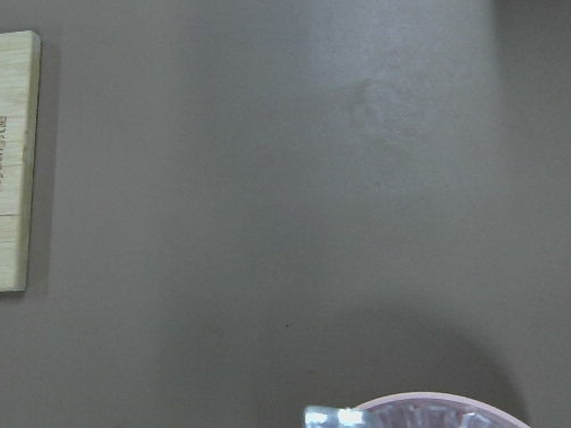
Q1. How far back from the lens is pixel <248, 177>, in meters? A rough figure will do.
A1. 0.45

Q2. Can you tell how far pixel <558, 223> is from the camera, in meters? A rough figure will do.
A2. 0.41

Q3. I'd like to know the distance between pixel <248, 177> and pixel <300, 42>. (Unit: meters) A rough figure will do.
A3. 0.13

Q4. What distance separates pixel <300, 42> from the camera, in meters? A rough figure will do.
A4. 0.46

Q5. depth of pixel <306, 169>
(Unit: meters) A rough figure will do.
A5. 0.44

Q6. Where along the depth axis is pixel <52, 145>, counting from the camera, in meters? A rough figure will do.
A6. 0.48

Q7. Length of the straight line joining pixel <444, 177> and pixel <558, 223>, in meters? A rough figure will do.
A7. 0.09

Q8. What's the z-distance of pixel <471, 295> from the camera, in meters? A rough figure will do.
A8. 0.41

